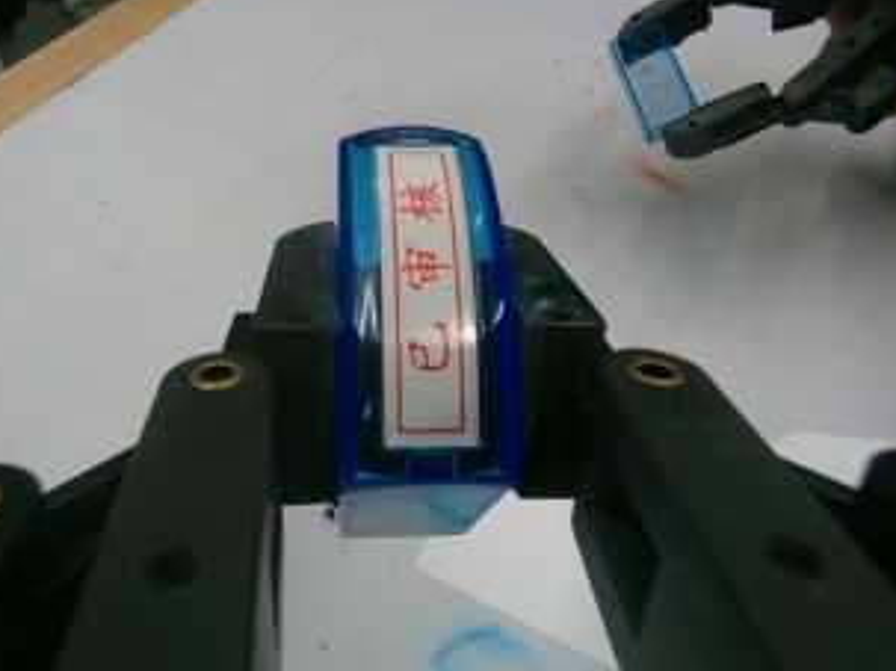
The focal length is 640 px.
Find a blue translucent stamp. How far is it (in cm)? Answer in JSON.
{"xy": [427, 335], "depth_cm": 8.8}
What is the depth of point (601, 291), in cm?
29.6
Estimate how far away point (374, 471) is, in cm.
8.7
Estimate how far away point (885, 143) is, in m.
0.359
